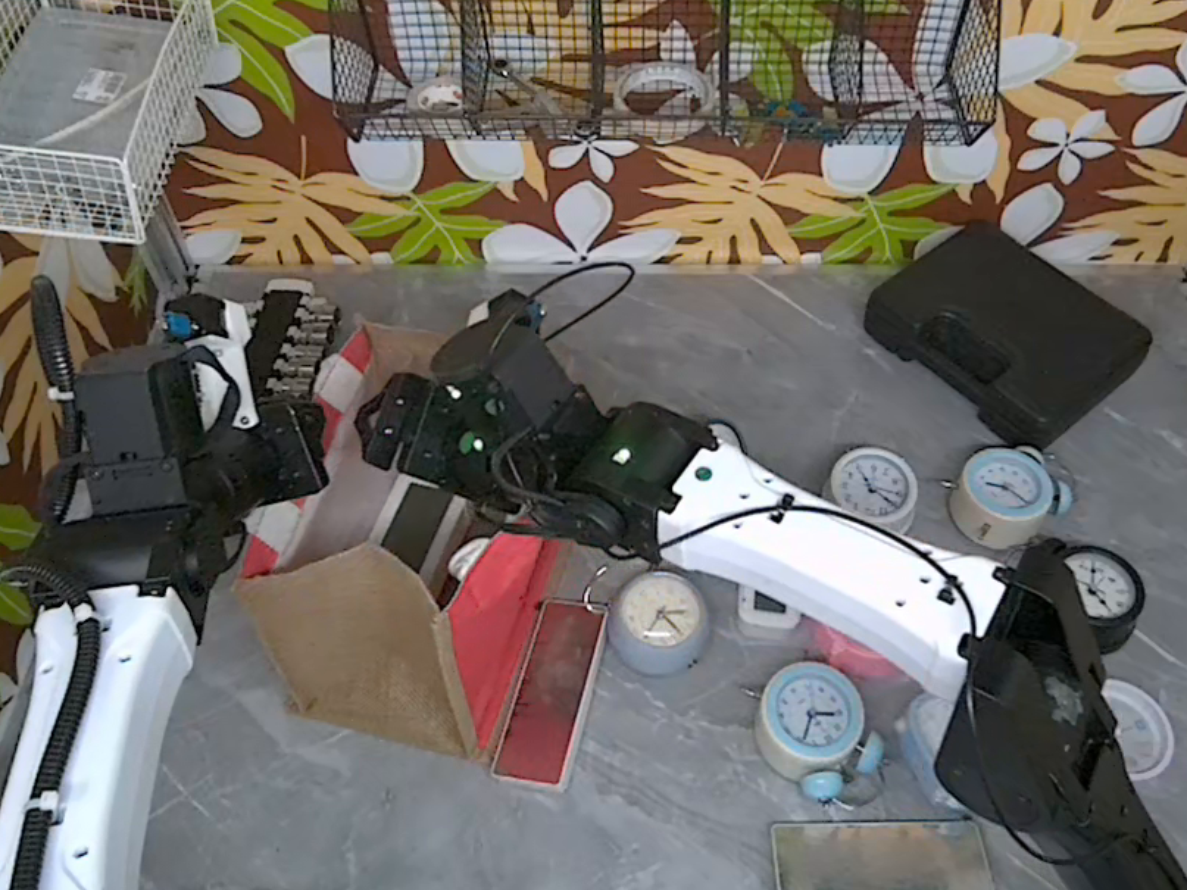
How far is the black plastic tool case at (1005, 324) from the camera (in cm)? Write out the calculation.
Edge pixels: (958, 386), (1052, 263)
True span ≈ 17.3 cm
Span in pixels = sqrt((1052 - 958)^2 + (386 - 263)^2) = 155 px
Focal length ≈ 1080 px
Distance from the camera = focal length * true span / span in pixels = 1080 * 17.3 / 155 = 120.5 cm
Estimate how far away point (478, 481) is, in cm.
70.1
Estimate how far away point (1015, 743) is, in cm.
50.6
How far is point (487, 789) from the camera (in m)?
0.864
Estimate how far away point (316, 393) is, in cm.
82.8
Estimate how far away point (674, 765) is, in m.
0.878
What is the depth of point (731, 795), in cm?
86.5
